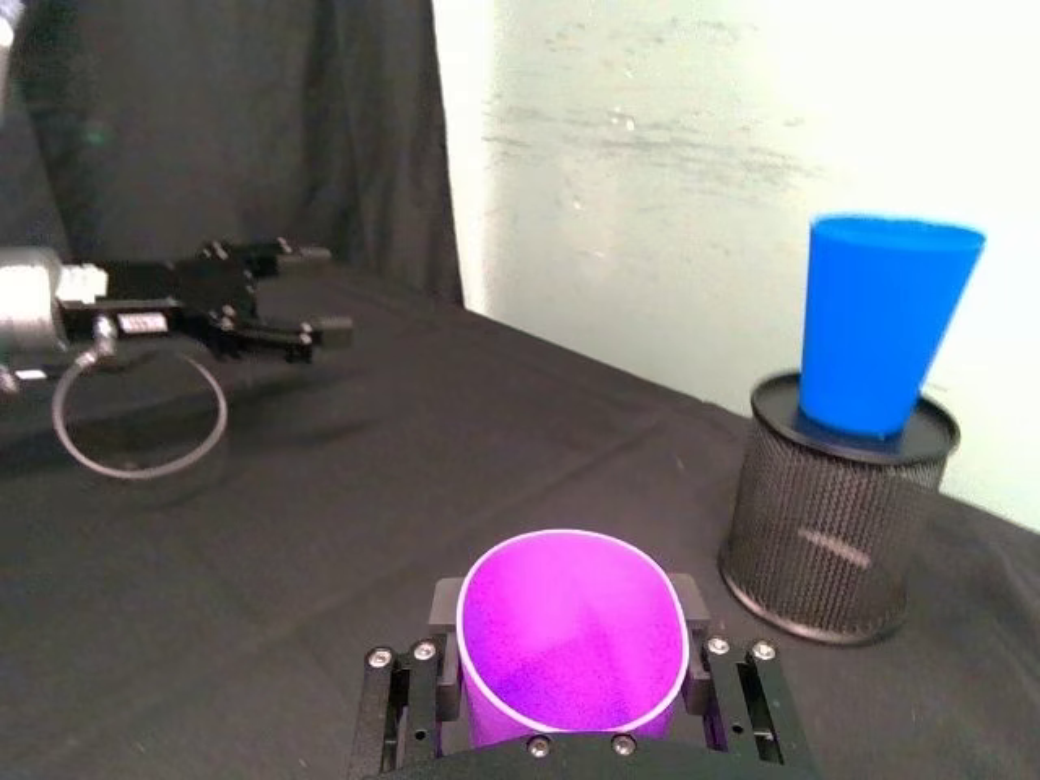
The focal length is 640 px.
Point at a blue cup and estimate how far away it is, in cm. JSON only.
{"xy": [886, 277], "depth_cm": 23.1}
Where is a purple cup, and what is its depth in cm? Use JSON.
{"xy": [572, 624], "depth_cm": 16.7}
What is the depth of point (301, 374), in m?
0.547
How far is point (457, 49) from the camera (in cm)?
100.0
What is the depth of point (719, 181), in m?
0.755
